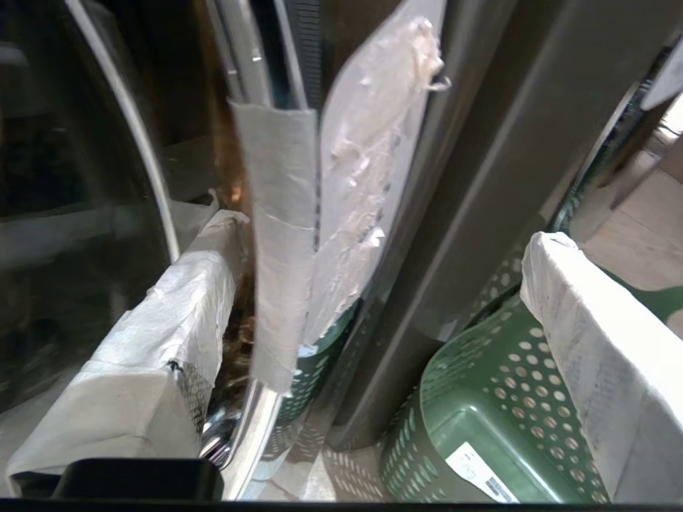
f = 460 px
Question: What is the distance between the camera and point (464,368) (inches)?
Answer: about 23.1 inches

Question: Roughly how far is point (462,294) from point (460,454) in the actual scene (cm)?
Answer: about 38.4 centimetres

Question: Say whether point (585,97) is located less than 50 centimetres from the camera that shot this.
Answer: yep

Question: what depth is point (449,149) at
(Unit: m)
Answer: about 0.229 metres

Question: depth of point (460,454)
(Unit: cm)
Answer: about 62.6 centimetres

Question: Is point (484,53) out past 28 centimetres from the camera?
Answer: nope

